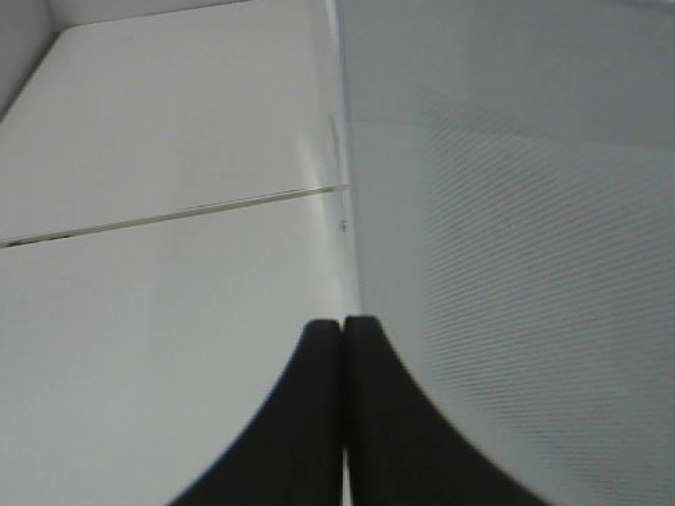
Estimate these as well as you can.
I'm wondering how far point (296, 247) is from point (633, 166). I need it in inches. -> 14.2 inches.
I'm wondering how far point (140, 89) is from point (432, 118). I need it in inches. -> 25.6 inches.
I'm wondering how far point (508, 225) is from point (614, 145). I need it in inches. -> 2.1 inches.
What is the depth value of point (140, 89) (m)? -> 0.798 metres.
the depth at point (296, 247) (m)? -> 0.516 metres.
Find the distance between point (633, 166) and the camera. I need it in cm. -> 17.4 centimetres.
